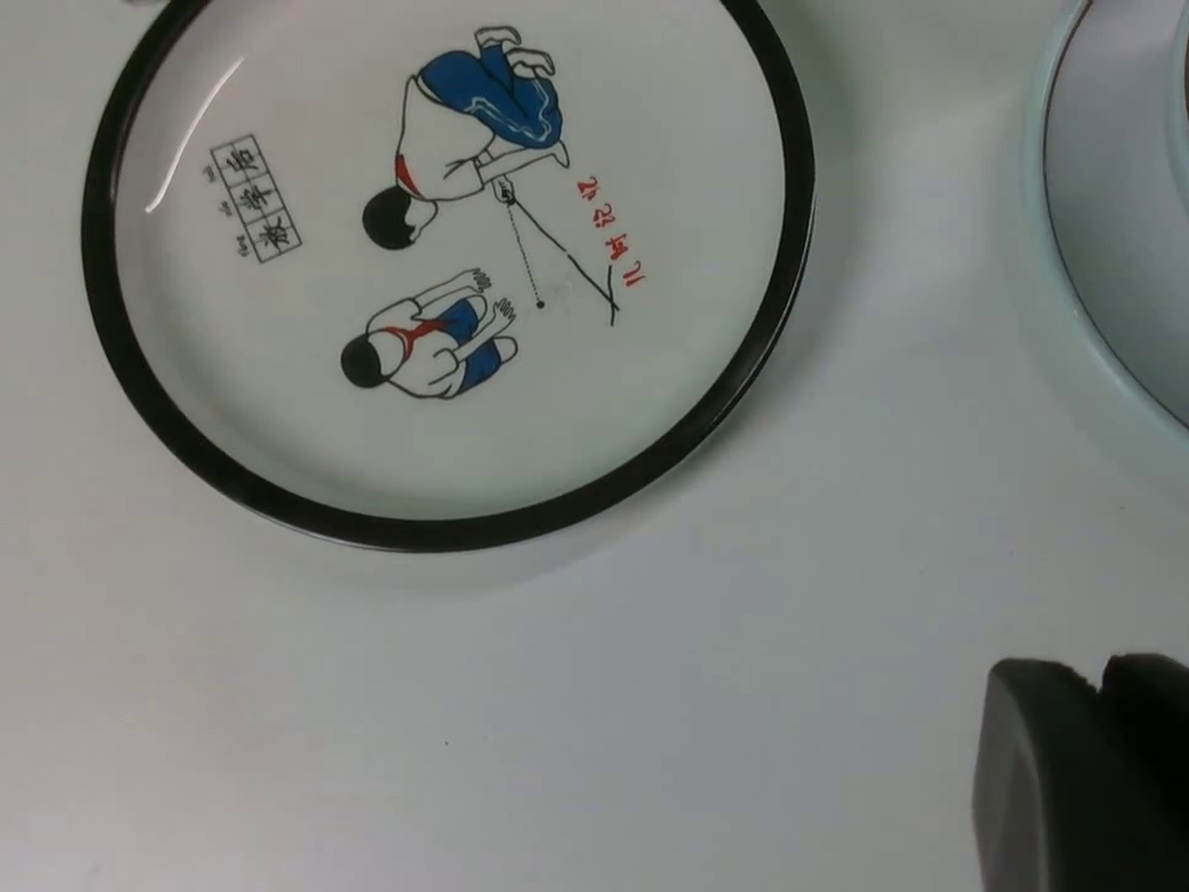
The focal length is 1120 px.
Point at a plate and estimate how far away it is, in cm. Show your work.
Position in the image: (446, 224)
Edge pixels: (86, 275), (800, 275)
Apparent size = 800 - 86 = 714 px
Real size ≈ 18.1 cm
Depth = focal length · real size / apparent size = 1120 · 18.1 / 714 = 28.4 cm
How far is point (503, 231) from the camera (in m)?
0.302
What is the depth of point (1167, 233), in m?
0.286
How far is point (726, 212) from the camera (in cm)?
29.5
